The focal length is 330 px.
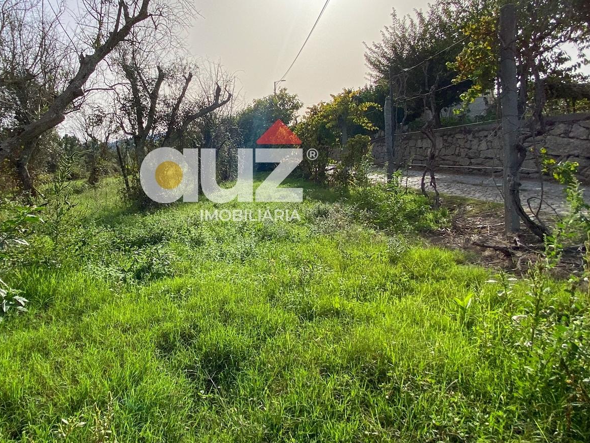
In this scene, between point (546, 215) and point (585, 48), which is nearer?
point (546, 215)

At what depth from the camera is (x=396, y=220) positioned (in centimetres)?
559

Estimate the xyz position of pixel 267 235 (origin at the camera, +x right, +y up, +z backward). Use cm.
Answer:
(-48, -14, -482)

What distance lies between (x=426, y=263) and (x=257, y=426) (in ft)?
8.65

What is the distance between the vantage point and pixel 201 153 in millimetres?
9596

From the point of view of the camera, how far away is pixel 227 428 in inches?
66.4

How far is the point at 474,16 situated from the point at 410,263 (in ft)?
31.2

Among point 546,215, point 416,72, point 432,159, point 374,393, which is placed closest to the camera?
point 374,393

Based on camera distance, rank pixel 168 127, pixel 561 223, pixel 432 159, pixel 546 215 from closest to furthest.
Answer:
pixel 561 223
pixel 546 215
pixel 432 159
pixel 168 127

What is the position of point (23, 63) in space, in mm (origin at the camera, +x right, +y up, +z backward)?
(-6803, 3936, -6390)

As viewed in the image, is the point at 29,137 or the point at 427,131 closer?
the point at 29,137

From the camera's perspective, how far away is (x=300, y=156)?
10.9 metres

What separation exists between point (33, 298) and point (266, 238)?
9.42ft

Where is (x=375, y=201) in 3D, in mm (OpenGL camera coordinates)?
(1334, 478, -6430)

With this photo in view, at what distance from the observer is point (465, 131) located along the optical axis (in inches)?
428

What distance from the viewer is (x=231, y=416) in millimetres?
1744

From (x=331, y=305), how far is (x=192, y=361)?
1.19 m

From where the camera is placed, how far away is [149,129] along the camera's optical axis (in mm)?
7442

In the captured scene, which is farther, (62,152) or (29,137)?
(62,152)

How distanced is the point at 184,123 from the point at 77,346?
743 centimetres

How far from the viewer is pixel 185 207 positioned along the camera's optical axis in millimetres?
7137

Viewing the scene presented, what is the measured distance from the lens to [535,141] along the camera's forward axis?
15.2 feet

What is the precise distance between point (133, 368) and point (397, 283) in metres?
2.37
